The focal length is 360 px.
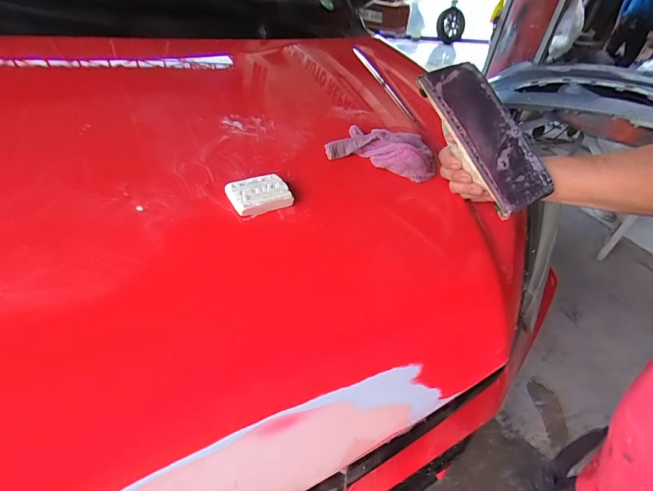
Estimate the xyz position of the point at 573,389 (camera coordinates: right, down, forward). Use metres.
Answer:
(0.974, 0.568, 1.337)

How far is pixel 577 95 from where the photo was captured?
1720 mm

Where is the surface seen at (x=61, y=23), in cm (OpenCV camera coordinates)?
(-50.5, -42.2, 72.9)

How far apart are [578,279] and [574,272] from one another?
4.8 cm

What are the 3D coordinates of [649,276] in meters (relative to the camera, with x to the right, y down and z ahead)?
(1.749, 0.169, 1.848)

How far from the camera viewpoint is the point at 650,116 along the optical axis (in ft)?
5.084

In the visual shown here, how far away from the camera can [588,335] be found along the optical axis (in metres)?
1.540

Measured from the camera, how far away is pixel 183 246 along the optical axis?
39.8 centimetres

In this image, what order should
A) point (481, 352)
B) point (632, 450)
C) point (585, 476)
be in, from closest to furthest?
point (632, 450) → point (585, 476) → point (481, 352)

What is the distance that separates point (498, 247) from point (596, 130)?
4.973 feet

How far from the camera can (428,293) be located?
0.586m

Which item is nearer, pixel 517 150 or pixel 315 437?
pixel 315 437

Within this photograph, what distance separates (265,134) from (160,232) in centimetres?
23.5

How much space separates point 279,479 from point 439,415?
202 millimetres

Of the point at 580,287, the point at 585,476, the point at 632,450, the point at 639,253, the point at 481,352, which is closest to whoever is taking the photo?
the point at 632,450

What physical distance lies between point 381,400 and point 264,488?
13.9 cm

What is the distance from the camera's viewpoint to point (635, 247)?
200.4cm

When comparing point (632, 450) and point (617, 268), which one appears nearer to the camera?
point (632, 450)

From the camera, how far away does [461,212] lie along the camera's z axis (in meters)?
0.568

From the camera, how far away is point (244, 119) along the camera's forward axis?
56.0 centimetres

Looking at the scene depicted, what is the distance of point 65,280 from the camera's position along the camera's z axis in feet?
1.138

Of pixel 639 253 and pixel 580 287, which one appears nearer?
pixel 580 287

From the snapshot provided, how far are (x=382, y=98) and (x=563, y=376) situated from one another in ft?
4.225
